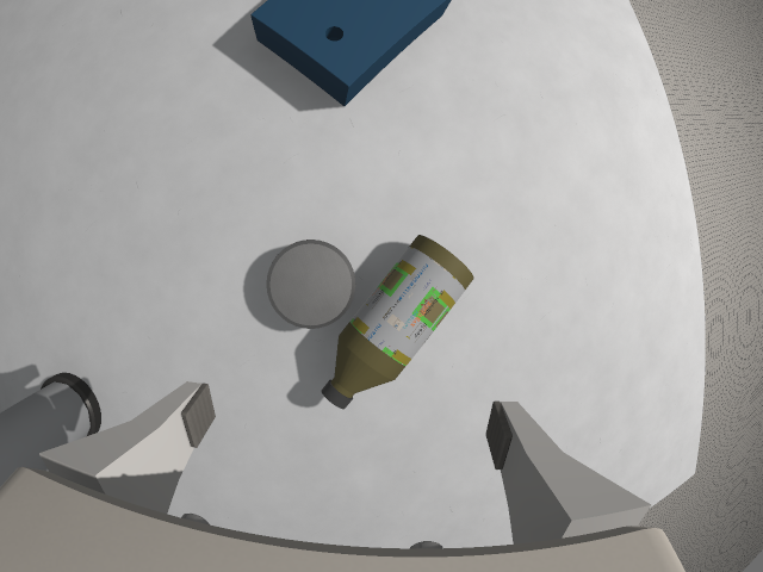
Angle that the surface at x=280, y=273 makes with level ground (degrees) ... 0 degrees
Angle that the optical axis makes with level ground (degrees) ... 79 degrees
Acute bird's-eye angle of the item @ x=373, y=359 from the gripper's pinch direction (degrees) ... 54 degrees
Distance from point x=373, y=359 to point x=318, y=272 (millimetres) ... 95 millimeters
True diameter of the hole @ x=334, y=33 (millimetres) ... 18 millimeters
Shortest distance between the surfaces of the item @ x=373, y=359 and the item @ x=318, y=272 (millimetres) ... 9 millimeters
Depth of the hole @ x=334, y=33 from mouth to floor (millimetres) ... 22 millimeters
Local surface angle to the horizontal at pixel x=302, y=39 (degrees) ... 1 degree
